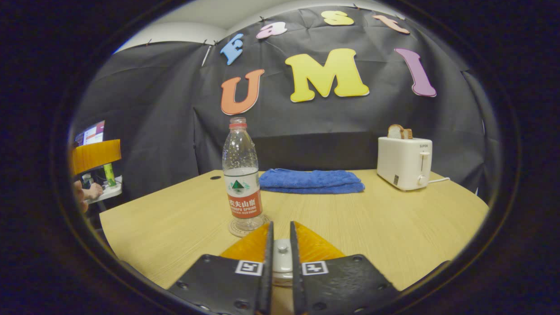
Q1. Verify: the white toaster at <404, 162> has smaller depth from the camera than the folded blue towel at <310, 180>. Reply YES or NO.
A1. YES.

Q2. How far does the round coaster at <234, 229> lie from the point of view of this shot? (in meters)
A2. Its depth is about 0.230 meters.

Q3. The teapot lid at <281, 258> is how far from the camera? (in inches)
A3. About 3.0 inches from the camera.

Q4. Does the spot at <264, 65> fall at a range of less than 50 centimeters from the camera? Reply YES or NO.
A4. NO.

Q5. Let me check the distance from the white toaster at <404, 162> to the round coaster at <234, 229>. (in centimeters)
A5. I get 44.9 centimeters.

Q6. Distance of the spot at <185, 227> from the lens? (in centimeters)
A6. It's about 22.6 centimeters away.

